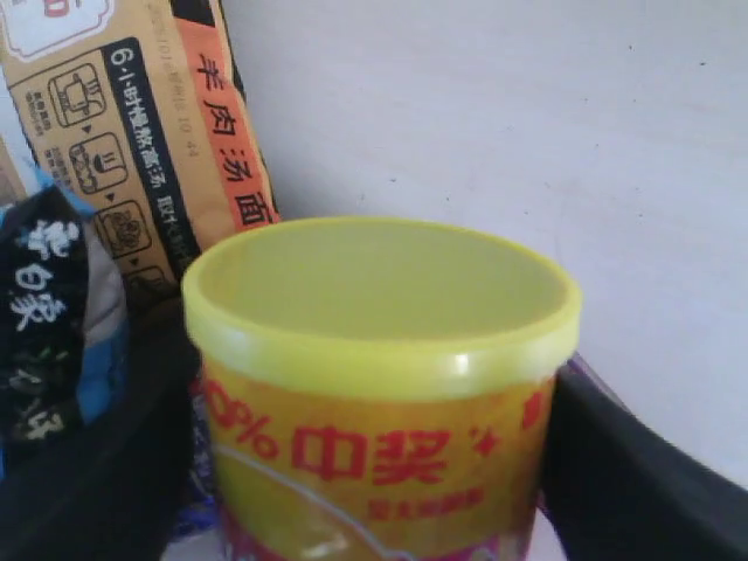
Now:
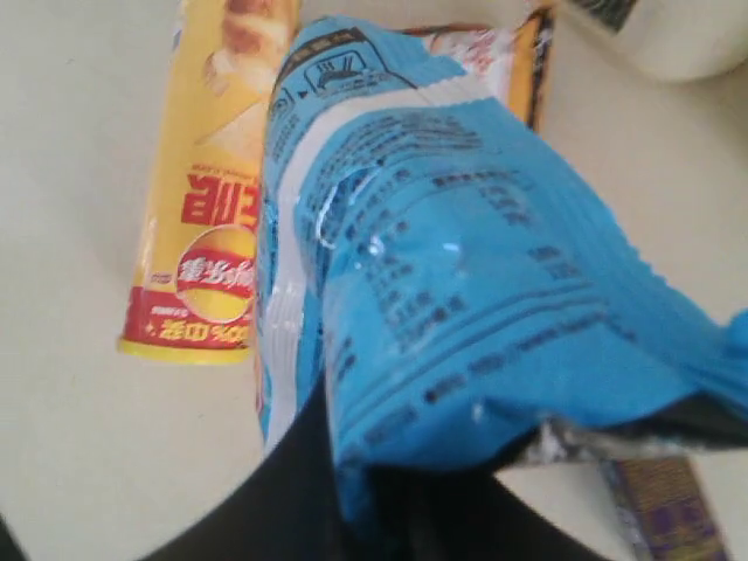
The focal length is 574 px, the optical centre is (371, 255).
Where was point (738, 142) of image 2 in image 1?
out of view
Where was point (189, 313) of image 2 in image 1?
out of view
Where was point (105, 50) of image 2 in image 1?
out of view
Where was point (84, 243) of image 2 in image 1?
out of view
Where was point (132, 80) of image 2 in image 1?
out of view
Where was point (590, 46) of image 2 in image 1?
out of view
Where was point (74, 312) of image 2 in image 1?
out of view
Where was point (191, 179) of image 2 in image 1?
out of view
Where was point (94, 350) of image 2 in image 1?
out of view
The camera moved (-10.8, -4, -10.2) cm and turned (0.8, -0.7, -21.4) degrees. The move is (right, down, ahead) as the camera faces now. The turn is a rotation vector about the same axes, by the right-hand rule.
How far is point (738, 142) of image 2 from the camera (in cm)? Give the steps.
In image 1: out of view, so can't triangulate
Depth by eye: about 30.0 cm
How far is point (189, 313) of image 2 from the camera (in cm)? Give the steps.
In image 1: out of view, so can't triangulate
Depth by eye: about 29.5 cm
